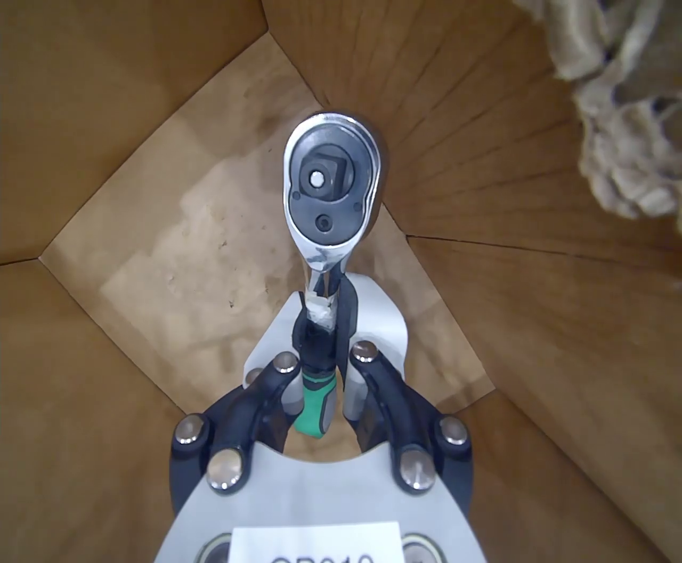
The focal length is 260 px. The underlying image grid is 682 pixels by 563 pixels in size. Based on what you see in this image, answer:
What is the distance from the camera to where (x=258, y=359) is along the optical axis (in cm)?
9.2

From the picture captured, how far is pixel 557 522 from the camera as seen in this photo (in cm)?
13.4

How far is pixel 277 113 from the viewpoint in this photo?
0.499 ft

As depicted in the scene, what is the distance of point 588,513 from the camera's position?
12.8cm

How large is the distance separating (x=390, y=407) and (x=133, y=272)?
195 millimetres

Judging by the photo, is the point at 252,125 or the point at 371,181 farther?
the point at 252,125

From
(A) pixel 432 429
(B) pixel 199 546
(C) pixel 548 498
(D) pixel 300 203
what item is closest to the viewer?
(B) pixel 199 546

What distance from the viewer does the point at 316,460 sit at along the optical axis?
212 millimetres

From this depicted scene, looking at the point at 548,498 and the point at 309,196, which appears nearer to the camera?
the point at 309,196

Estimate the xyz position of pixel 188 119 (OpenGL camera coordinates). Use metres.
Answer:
(-0.091, 0.104, -0.153)

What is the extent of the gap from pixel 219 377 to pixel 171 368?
37 mm

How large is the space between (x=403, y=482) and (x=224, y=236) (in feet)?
0.523

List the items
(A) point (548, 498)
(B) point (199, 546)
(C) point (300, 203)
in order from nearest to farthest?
(B) point (199, 546) < (C) point (300, 203) < (A) point (548, 498)

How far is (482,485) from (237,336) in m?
0.198

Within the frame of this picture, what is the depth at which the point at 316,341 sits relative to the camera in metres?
0.122

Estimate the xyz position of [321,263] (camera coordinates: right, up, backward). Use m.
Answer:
(-0.005, 0.008, -0.099)

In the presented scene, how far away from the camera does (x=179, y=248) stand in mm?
170

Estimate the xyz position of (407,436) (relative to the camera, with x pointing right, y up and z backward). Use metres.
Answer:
(0.018, -0.037, -0.064)

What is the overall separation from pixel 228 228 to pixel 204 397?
13.6 cm

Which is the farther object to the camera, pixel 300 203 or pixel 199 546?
pixel 300 203

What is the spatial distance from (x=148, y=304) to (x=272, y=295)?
3.59 inches

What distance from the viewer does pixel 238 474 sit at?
0.054 m

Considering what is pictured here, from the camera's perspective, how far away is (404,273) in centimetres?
17.7
